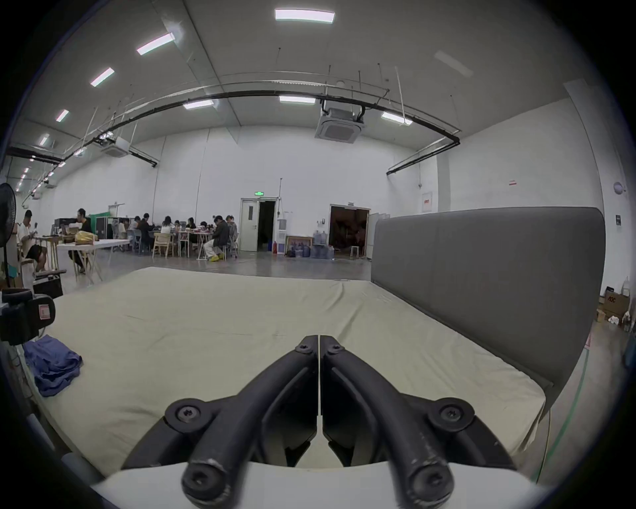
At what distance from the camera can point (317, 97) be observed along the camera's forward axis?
291.3 cm

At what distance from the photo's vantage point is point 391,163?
731.1 cm

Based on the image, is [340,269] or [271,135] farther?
[271,135]

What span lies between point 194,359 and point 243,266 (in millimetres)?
4281

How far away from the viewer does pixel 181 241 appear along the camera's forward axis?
4587 mm

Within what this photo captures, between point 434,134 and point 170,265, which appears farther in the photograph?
point 434,134

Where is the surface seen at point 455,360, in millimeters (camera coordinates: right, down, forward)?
(433, 332, 424)

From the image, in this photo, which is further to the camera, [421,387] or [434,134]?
[434,134]

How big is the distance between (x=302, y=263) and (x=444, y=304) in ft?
16.291

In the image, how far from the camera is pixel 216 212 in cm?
661.6

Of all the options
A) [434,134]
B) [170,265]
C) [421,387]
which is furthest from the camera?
[434,134]

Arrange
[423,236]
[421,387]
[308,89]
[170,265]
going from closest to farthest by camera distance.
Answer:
[421,387] → [423,236] → [170,265] → [308,89]

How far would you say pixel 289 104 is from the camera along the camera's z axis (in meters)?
5.160

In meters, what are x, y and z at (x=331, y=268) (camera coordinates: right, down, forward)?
(0.384, 0.375, 5.154)

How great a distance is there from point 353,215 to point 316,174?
2293mm

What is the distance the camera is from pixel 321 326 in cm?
68.6

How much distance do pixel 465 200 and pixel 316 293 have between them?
25.056 feet

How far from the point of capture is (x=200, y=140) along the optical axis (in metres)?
6.101

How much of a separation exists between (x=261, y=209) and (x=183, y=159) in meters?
4.411

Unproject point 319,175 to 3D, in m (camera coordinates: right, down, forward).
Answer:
(0.067, -3.144, 7.030)

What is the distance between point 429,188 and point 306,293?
8179 mm

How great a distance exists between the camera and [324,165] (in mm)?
7010

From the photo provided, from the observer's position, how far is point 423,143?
21.473 feet
